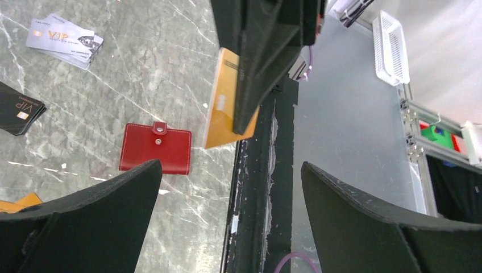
**Question:** From the gripper's fingertips, what is the position of the thin credit card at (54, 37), in inches? Axes: x forward, y left, z up.
**Answer:** (9.5, 11.5, 7.1)

